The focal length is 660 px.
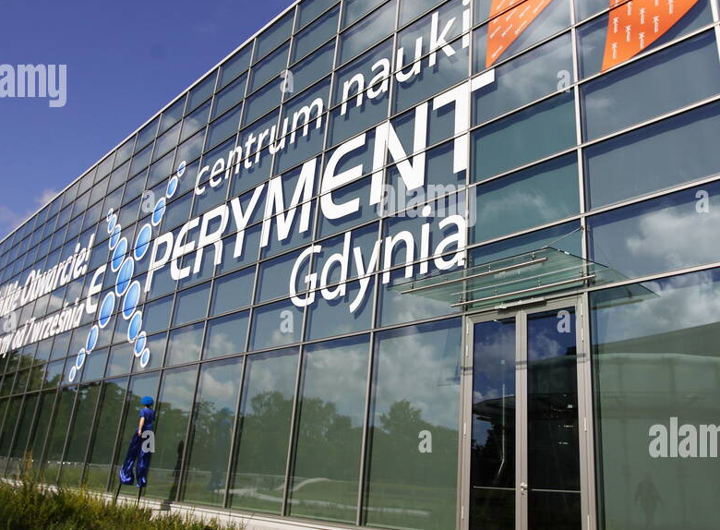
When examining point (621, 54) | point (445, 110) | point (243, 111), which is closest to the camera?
point (621, 54)

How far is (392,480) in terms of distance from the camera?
36.5 ft

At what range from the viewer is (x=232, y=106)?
20772 mm

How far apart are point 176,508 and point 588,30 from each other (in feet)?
44.7

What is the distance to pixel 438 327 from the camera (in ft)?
36.3

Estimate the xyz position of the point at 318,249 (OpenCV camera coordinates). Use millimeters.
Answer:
(-864, -338, 14510)

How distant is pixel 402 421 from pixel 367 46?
8.89 metres

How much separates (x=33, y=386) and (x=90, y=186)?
858 cm

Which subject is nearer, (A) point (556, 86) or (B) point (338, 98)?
(A) point (556, 86)

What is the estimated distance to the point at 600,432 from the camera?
8297 millimetres

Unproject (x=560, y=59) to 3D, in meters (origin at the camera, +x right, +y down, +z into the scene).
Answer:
(3.32, -3.40, 10.60)

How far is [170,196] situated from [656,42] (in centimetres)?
1677

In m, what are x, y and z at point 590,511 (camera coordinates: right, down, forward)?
(2.86, 3.05, 8.07)

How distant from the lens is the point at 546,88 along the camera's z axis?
10706mm

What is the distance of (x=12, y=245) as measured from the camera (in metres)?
37.8

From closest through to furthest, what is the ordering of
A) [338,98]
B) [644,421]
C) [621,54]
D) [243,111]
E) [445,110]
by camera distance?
1. [644,421]
2. [621,54]
3. [445,110]
4. [338,98]
5. [243,111]

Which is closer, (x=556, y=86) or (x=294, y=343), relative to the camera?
(x=556, y=86)

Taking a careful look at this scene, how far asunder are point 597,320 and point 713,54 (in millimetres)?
3942

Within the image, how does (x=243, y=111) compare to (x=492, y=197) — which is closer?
(x=492, y=197)

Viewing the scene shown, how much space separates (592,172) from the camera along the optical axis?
31.1ft

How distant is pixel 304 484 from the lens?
509 inches

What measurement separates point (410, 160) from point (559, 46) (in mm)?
3612

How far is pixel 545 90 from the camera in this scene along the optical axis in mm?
10701
